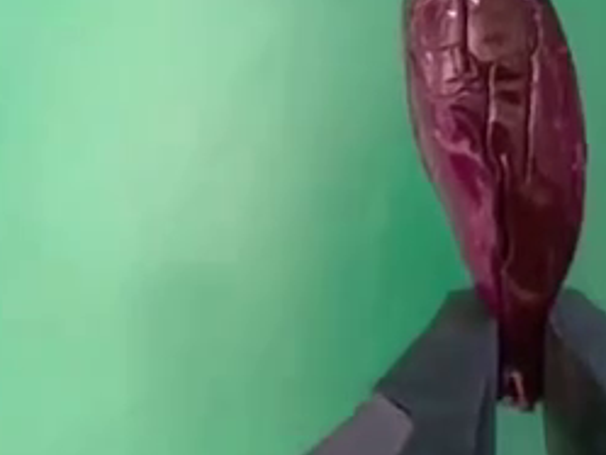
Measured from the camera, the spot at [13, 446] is 7.6 inches away.
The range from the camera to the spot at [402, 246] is 7.5 inches.
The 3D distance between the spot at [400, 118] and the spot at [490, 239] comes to 4.0 inches.
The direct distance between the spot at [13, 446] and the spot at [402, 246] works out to 3.9 inches.
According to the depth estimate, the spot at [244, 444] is 7.6 inches from the camera.
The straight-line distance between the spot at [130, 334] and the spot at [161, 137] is 1.8 inches.
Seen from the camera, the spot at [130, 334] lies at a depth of 7.6 inches.
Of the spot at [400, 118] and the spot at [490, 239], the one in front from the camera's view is the spot at [490, 239].
